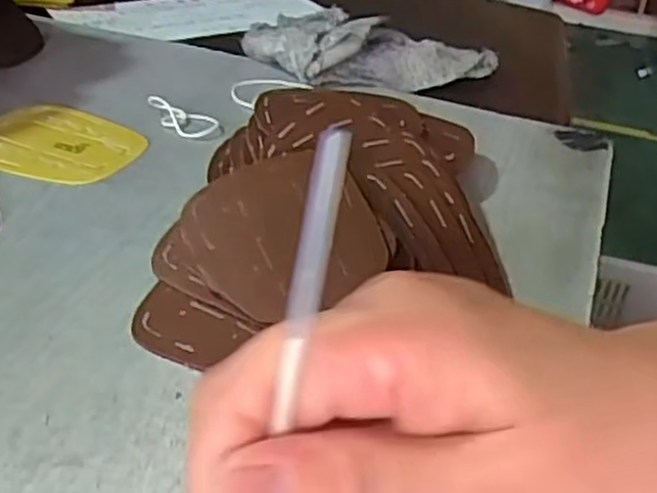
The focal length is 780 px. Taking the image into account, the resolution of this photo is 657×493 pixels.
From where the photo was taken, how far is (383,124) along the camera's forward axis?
393 mm

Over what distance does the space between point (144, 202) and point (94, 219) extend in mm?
25

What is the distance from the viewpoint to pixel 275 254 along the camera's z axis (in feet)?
1.005

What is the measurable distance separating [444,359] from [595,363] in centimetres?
3.5

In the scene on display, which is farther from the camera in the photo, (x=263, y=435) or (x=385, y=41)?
(x=385, y=41)

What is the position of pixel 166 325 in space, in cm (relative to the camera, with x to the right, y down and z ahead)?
(-6.1, 3.0, 29.9)

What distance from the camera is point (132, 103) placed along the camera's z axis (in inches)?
17.76

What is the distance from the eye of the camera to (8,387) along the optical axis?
273 mm

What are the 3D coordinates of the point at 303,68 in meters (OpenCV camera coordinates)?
(-0.015, -0.112, 0.494)

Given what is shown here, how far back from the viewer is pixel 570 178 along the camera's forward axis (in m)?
0.423

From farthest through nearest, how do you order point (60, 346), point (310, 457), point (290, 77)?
point (290, 77) > point (60, 346) > point (310, 457)

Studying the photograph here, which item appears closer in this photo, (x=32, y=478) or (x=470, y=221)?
(x=32, y=478)

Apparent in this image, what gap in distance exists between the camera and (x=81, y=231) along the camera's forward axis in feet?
1.155

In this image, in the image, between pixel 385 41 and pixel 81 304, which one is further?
pixel 385 41

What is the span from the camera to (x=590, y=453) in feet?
0.520

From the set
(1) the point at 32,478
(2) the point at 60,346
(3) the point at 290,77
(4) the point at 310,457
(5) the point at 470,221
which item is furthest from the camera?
(3) the point at 290,77

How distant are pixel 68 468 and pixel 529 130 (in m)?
0.337

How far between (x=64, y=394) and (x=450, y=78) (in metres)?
0.348

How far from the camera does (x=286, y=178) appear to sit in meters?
0.337

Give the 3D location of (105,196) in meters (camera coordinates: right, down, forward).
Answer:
(-0.106, -0.024, 0.378)

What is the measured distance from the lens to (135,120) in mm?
439

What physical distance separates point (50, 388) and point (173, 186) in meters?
0.139

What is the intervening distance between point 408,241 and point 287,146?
0.086 metres
